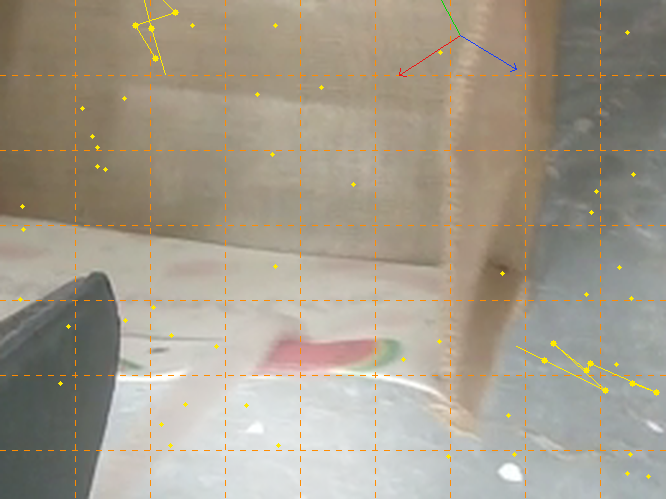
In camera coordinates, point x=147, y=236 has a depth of 383 mm.
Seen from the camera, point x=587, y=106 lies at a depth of 348 mm.
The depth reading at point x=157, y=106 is 385 mm.
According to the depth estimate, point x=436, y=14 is 356 mm from the camera.
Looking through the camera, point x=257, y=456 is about 391 mm away.
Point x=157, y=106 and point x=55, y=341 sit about 267 mm from each other.
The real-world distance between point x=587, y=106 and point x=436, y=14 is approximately 64 mm.
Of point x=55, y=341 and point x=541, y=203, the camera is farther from point x=541, y=203.
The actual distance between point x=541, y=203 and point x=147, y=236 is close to 147 mm.
